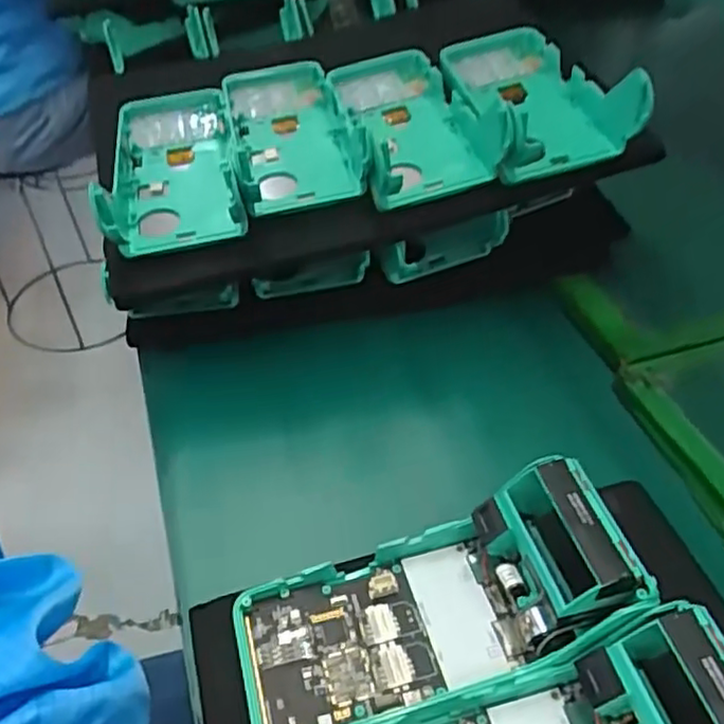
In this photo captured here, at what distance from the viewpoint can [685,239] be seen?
0.79 metres

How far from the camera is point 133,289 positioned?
0.41 m

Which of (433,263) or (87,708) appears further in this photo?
(433,263)

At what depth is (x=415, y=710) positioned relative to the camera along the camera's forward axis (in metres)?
0.28

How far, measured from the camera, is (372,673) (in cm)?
29.9

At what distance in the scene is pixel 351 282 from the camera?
19.17 inches

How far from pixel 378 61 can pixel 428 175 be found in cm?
13.6

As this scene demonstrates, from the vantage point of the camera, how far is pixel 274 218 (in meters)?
0.44

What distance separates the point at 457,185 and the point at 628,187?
15.32 inches

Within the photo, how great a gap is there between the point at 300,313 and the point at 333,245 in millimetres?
87

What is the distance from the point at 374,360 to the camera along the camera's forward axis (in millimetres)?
517

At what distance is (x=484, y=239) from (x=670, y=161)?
37.7cm

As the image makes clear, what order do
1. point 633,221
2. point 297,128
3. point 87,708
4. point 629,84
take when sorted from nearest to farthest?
1. point 87,708
2. point 629,84
3. point 297,128
4. point 633,221

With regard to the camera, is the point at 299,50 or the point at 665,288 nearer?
the point at 299,50

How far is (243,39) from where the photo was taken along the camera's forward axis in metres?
0.81

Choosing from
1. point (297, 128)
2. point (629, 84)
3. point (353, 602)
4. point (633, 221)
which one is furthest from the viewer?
point (633, 221)

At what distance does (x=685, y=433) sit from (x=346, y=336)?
0.773 feet

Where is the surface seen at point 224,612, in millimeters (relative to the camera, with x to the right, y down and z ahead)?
(-65, 119, 328)

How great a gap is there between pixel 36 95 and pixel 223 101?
933 millimetres

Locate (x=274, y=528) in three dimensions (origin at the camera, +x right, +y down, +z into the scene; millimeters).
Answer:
(-67, 128, 530)

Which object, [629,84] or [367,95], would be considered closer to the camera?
[629,84]

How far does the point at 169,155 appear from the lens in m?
0.47

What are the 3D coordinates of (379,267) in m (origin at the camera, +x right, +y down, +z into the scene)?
(0.012, -0.065, 0.475)
